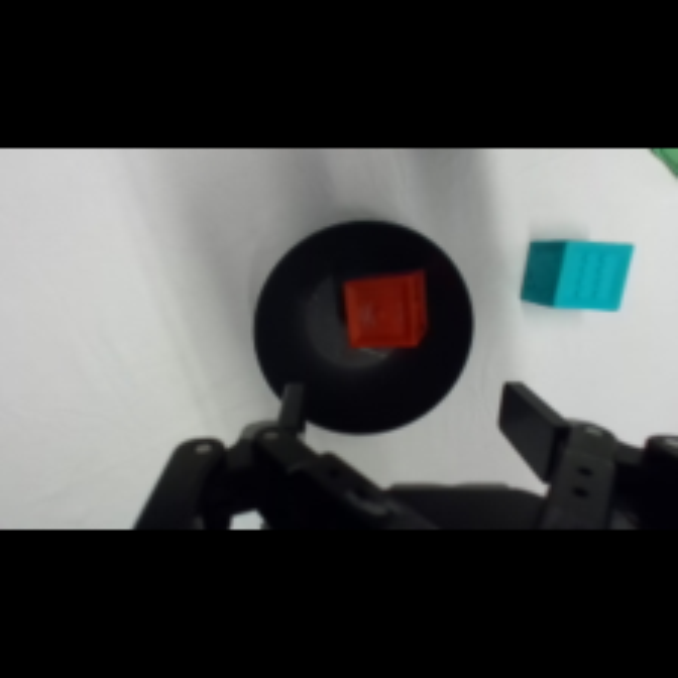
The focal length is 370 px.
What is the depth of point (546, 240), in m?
0.334
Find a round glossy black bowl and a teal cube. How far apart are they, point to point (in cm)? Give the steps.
Round glossy black bowl: pixel (301, 322), depth: about 33.5 cm
Teal cube: pixel (561, 273), depth: about 29.2 cm
Gap across the image: about 21.5 cm
Depth gap = 33.5 - 29.2 = 4.3 cm
Straight-line distance = sqrt(gap across the image^2 + depth gap^2) = sqrt(21.5^2 + 4.3^2) = 21.9 cm
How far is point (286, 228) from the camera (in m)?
0.325
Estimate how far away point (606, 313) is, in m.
0.352
